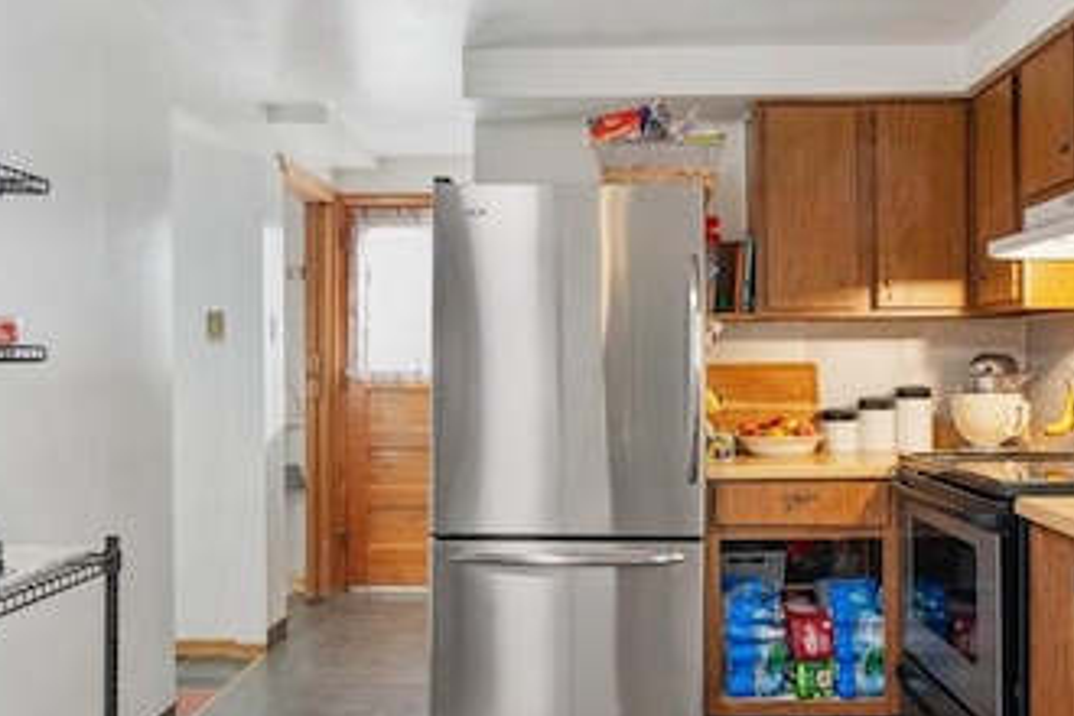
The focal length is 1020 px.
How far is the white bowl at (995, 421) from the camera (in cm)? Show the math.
Edges: (951, 420), (1030, 420)
Actual size ≈ 26.1 cm
Size in pixels = 1030 − 951 = 79 px
Distance = focal length × actual size ÷ size in pixels = 1020 × 26.1 ÷ 79 = 337.0 cm
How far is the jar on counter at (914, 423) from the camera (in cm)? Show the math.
Edges: (913, 385), (916, 454)
Actual size ≈ 24.0 cm
Size in pixels = √((916 − 913)² + (454 − 385)²) = 69 px
Distance = focal length × actual size ÷ size in pixels = 1020 × 24.0 ÷ 69 = 354.8 cm
